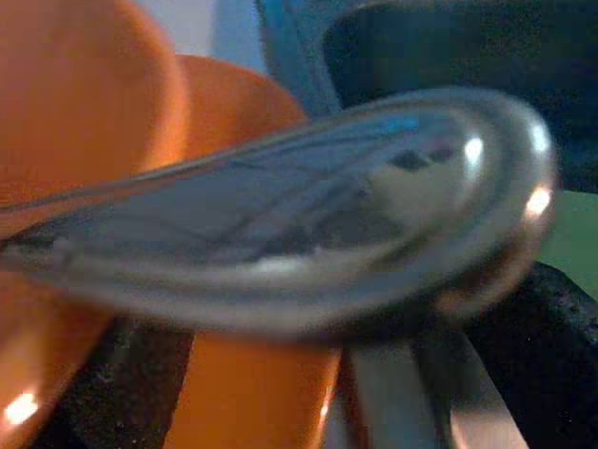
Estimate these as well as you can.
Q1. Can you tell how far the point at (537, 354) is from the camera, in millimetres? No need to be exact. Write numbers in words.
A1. sixty-five millimetres

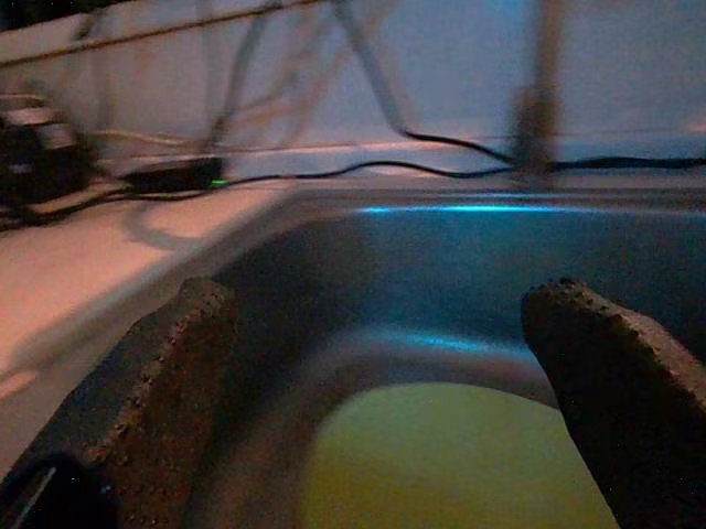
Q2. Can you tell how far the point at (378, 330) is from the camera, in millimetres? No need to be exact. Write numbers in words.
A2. four hundred forty-eight millimetres

